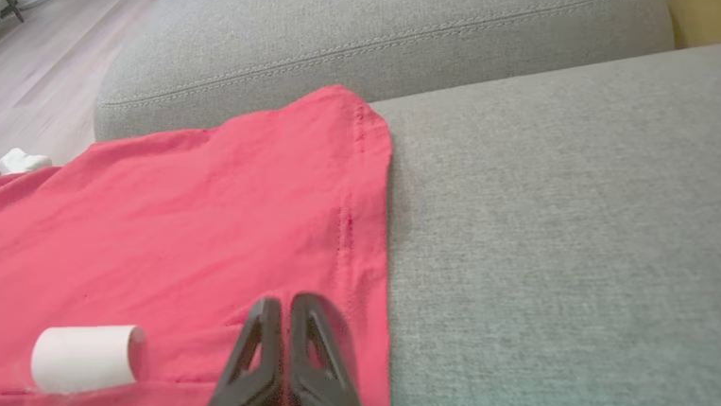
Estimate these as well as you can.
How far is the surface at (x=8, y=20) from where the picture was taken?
The surface at (x=8, y=20) has a depth from the camera of 268.6 cm.
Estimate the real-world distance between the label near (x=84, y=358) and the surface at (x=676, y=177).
The straight-line distance between the label near (x=84, y=358) and the surface at (x=676, y=177) is 20.3 cm.
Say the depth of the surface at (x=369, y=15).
The camera is separated from the surface at (x=369, y=15) by 43.2 cm.
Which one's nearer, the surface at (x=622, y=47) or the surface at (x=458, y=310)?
Of the surface at (x=622, y=47) and the surface at (x=458, y=310), the shallower in depth is the surface at (x=458, y=310).
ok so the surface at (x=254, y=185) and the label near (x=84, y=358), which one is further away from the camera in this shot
Comparing the surface at (x=254, y=185) with the label near (x=84, y=358), the object at greater depth is the surface at (x=254, y=185).
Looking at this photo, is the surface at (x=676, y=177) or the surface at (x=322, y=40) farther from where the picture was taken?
Measured from the camera, the farther of the surface at (x=676, y=177) and the surface at (x=322, y=40) is the surface at (x=322, y=40).
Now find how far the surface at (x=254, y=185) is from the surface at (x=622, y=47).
A string stretched from the surface at (x=622, y=47) to the surface at (x=254, y=185) would measure 34.6 cm.
